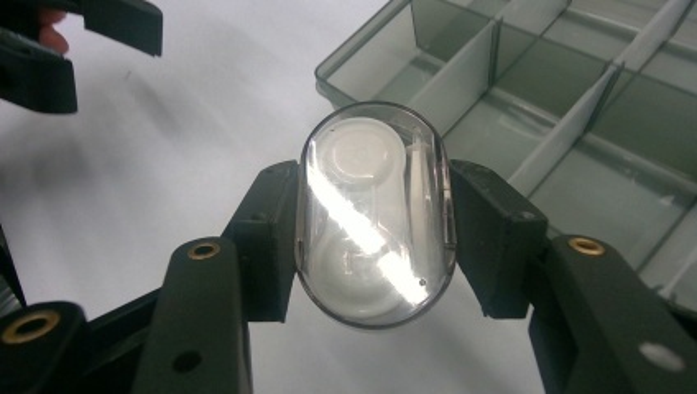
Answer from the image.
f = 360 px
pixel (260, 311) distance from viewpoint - 7.8 centimetres
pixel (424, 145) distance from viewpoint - 9.0 centimetres
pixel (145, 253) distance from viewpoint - 19.6 centimetres
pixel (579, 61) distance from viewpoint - 13.2 centimetres
